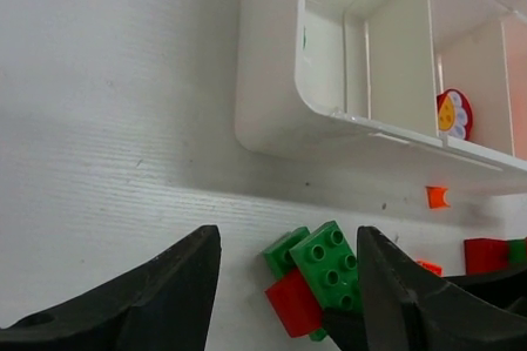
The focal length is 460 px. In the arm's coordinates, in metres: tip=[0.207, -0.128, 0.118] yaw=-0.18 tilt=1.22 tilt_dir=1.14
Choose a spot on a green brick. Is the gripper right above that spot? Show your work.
Green brick: pixel (324, 257)
Going straight down, the gripper lands at: (176, 262)
Offset right in the picture ≈ 0.067 m
Offset up in the picture ≈ 0.002 m
Picture right, in the arm's axes = (cos(yaw), sin(yaw)) = (cos(-0.18), sin(-0.18)) = (0.984, -0.179)
Picture up, in the arm's axes = (-sin(yaw), cos(yaw)) = (0.179, 0.984)
Move = offset right × picture right + offset up × picture up = 0.067 × (0.984, -0.179) + 0.002 × (0.179, 0.984) = (0.066, -0.010) m
Target = tip + move = (0.207, -0.128) + (0.066, -0.010) = (0.273, -0.138) m
Distance to move = √(0.066² + (-0.010)²) = 0.067 m
Lined up (within 0.02 m)? 0.067 ≥ 0.02, so no
